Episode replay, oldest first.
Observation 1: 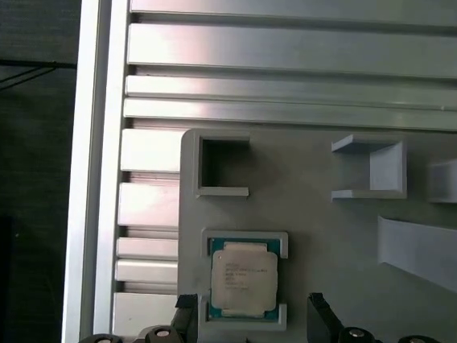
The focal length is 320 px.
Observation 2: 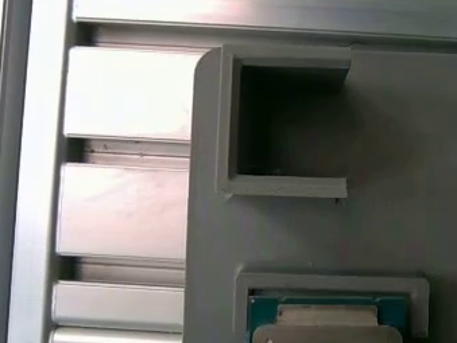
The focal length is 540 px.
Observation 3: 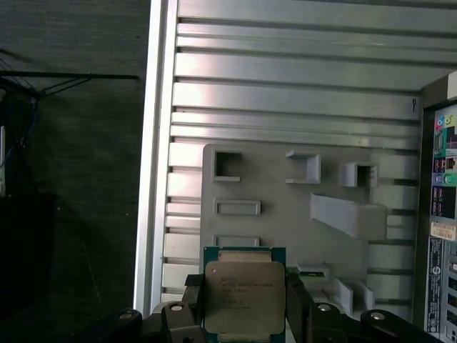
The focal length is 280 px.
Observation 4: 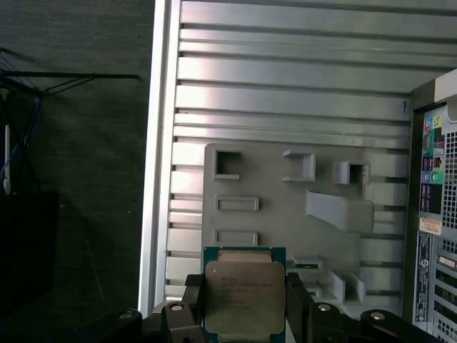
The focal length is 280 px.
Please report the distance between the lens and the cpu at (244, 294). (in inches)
5.9 inches, roughly.

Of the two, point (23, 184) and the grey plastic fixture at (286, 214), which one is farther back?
point (23, 184)

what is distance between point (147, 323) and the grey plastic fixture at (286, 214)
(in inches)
Estimated: 11.8 inches.

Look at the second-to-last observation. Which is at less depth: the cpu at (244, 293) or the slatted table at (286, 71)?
The cpu is nearer.

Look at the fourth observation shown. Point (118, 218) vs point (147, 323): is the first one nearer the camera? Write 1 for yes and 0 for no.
0

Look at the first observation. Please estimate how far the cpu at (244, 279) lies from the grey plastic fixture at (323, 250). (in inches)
My estimate is 2.4 inches.

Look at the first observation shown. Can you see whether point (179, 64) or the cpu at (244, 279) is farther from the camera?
Point (179, 64) is the more distant one.

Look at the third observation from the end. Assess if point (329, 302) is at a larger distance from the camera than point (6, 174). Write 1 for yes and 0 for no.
0

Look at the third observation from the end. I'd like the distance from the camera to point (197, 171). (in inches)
I'd estimate 6.9 inches.

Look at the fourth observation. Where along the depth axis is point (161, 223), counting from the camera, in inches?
Its depth is about 15.5 inches.

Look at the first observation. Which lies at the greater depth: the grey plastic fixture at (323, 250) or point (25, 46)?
Point (25, 46) sits farther back.

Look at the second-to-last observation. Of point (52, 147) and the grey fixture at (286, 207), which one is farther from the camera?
My answer is point (52, 147).

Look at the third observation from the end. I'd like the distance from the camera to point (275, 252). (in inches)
It's 6.7 inches away.

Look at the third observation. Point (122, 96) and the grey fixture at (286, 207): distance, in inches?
Looks like 42.7 inches.

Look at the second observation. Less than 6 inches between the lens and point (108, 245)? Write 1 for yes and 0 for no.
0

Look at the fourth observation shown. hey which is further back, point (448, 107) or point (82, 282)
I'd go with point (82, 282).

